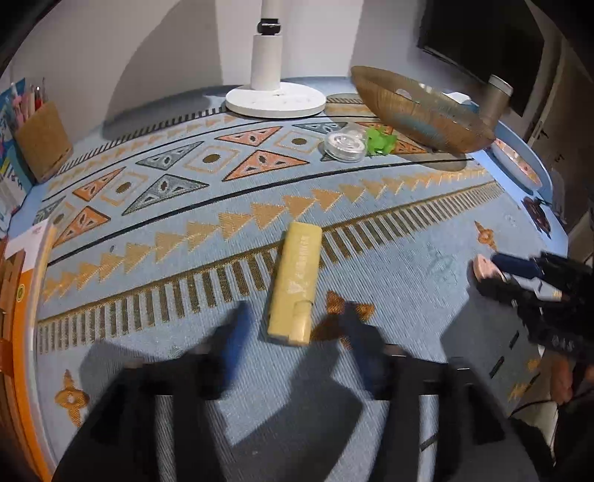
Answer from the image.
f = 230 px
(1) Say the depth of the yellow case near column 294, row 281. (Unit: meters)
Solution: 0.130 m
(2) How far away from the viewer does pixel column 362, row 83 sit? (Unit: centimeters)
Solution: 24.4 cm
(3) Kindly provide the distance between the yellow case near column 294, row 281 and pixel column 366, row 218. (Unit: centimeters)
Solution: 8.9 cm
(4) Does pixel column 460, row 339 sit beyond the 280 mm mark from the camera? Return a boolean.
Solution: false
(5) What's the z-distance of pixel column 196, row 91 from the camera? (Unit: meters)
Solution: 0.317 m
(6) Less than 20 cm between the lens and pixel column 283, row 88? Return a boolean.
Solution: false
